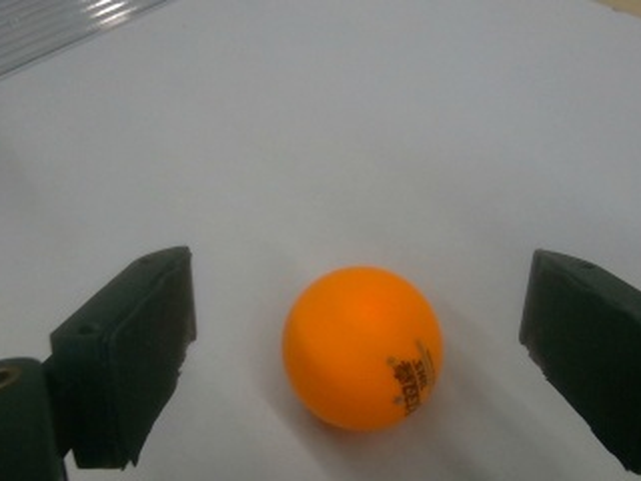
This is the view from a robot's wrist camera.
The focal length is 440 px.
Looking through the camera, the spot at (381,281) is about 4.1 in away.
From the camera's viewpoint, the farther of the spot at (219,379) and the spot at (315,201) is the spot at (315,201).
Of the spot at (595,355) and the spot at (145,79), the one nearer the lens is the spot at (595,355).
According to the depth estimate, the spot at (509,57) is 8.3 in from the camera.
